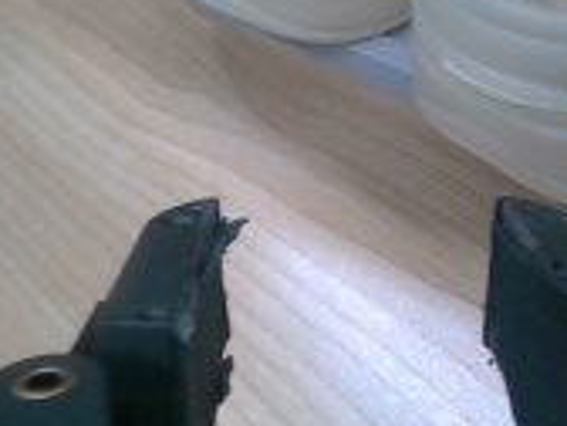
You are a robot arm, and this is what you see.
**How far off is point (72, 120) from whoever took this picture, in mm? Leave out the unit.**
244

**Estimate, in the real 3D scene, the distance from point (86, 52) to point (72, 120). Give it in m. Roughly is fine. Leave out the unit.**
0.03

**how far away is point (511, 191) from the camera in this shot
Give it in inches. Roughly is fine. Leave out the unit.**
7

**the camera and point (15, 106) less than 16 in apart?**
Yes

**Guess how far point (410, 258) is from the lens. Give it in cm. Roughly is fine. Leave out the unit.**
18

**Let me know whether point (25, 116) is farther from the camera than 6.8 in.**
Yes

